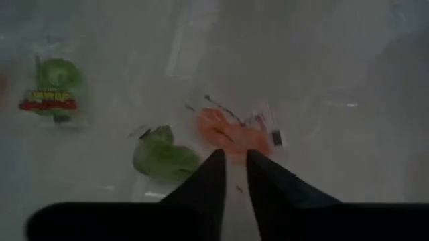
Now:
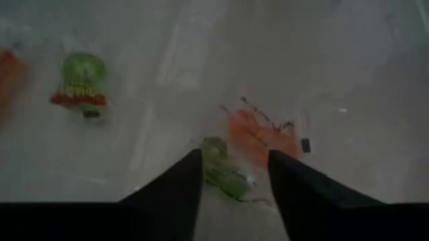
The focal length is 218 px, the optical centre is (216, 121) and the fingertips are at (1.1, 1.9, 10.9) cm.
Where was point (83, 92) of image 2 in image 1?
[52, 98]
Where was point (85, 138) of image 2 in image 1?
[56, 142]
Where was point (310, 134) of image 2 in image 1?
[280, 126]
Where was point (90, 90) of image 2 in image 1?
[59, 95]
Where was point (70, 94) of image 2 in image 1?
[39, 100]
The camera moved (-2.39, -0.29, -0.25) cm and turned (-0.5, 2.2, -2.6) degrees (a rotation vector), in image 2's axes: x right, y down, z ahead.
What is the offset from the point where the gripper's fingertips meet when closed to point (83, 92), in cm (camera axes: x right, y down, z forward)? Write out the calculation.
Same point in image 1: (52, 98)
Lens distortion: small
With the camera's turn undone = (52, 98) rotated by (0.5, -2.2, 2.6) degrees = (40, 87)
Shift in x = 40 - 83 = -43 px
Pixels from centre = 40 - 216 = -176 px
Depth = (focal length * move right - pixels from centre * move ahead) / shift = (218 * (-2.39) - (-176) * (-0.25)) / (-43) = (-521.02 - 44) / (-43) = -565.02 / (-43) = 13.1 cm
Right of the camera = (x - centre x) * depth / focal length = (83 - 216) * 13.1 / 218 = -8.0 cm
Down from the camera = (y - centre y) * depth / focal length = (92 - 121) * 13.1 / 218 = -1.7 cm
Offset = (right, down, depth) - fingertips = (-8.0, -1.7, 13.1) - (1.1, 1.9, 10.9) = (-9.1, -3.6, 2.2) cm
If I closed now, would that point be between the fingertips? no
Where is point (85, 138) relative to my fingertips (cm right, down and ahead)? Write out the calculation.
Same point in image 1: (56, 142)
Lens distortion: small
With the camera's turn undone = (56, 142) rotated by (0.5, -2.2, 2.6) degrees = (42, 133)
Shift in x = 42 - 85 = -43 px
Pixels from centre = 42 - 216 = -174 px
Depth = (focal length * move right - pixels from centre * move ahead) / shift = (218 * (-2.39) - (-174) * (-0.25)) / (-43) = (-521.02 - 43.5) / (-43) = -564.52 / (-43) = 13.1 cm
Right of the camera = (x - centre x) * depth / focal length = (85 - 216) * 13.1 / 218 = -7.9 cm
Down from the camera = (y - centre y) * depth / focal length = (138 - 121) * 13.1 / 218 = 1.0 cm
Offset = (right, down, depth) - fingertips = (-7.9, 1.0, 13.1) - (1.1, 1.9, 10.9) = (-9.0, -0.9, 2.2) cm
If I closed now, would that point be between the fingertips? no
